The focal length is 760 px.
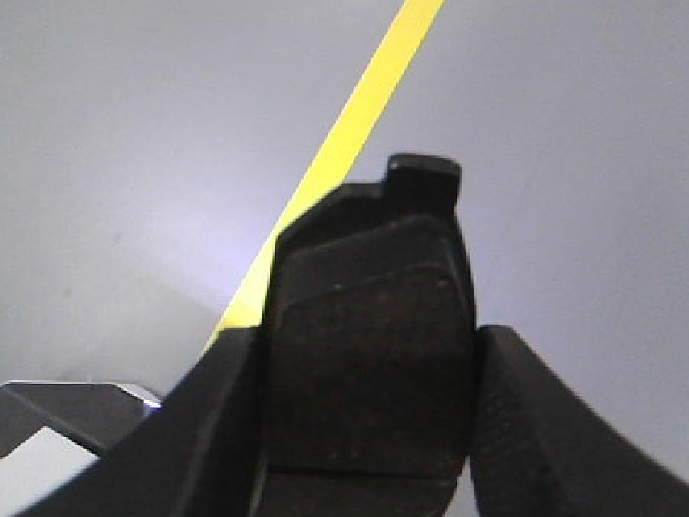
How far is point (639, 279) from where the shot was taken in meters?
1.118

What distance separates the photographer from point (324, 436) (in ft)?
0.399

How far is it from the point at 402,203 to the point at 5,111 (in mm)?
1167

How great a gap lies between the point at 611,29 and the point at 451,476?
116.8 cm

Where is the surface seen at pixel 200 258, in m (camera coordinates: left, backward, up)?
(0.209, -1.114, 0.001)

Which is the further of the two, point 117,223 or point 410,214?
point 117,223

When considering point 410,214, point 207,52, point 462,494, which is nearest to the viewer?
point 410,214

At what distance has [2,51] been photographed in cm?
115.4

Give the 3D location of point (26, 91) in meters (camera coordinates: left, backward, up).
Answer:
(0.475, -1.143, 0.252)

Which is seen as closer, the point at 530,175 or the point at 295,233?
the point at 295,233

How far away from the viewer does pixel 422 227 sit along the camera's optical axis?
4.56 inches

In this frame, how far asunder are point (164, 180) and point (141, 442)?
1067mm

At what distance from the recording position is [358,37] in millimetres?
1158

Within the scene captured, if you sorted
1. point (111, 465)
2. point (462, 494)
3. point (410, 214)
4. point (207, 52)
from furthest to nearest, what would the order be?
point (207, 52) → point (462, 494) → point (410, 214) → point (111, 465)

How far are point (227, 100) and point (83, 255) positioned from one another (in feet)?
1.009

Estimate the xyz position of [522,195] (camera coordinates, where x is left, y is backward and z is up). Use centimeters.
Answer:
(-26.8, -112.8, 9.5)

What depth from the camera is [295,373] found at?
0.388 ft

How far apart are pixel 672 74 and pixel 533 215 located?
31.9 centimetres

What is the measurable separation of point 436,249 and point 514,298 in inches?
39.75

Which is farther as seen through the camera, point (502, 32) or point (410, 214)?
point (502, 32)

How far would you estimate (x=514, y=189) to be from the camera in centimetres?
112.8

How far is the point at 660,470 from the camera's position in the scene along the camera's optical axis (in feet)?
0.276

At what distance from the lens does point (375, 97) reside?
3.768 ft
